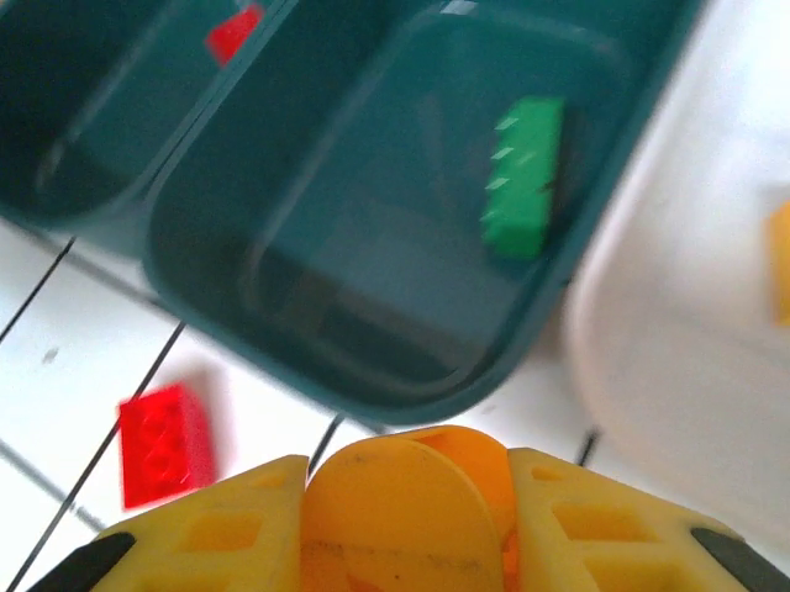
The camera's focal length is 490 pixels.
1. Moving straight at a fixed speed, which of the orange-yellow rounded lego seen at (407, 493) or the green lego seen at (523, 179) would take the camera more seconds to touch?
the green lego
2. If the photo were flipped horizontally, which side would the green lego seen at (523, 179) be on, right or left?
left
